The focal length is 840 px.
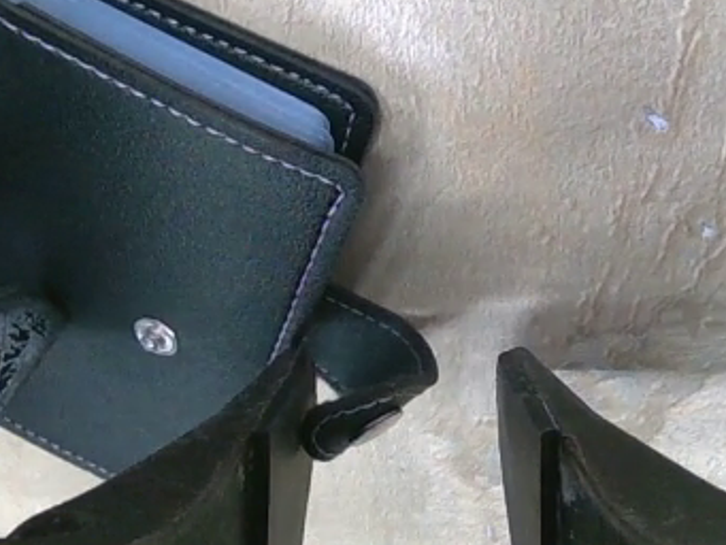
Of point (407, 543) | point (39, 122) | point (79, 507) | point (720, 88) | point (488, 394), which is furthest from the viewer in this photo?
point (407, 543)

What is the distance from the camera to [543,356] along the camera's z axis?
0.15 m

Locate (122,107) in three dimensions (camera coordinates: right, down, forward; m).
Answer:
(-0.036, -0.025, 0.127)

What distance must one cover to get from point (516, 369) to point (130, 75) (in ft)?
0.24

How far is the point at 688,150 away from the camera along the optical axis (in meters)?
0.12

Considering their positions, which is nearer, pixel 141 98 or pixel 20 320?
pixel 141 98

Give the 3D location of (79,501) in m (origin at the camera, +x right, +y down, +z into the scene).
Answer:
(-0.028, 0.023, 0.083)

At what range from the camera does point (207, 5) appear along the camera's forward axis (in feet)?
0.44

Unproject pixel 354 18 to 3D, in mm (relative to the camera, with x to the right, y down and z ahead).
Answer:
(-1, -38, 126)

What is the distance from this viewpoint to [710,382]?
140mm

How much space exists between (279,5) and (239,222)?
34 mm

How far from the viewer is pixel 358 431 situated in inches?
5.34

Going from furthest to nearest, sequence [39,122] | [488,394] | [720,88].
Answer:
[488,394]
[39,122]
[720,88]

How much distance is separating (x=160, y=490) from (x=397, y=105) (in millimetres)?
72

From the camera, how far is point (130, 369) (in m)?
0.16

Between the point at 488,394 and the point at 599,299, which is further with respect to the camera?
the point at 488,394

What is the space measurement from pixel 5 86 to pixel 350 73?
5.4cm

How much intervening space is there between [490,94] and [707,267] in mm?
44

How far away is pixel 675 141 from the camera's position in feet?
0.39

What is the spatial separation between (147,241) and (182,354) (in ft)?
0.08

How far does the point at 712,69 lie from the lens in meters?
0.11

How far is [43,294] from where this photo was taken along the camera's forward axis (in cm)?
16.1

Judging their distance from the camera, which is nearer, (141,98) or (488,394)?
(141,98)
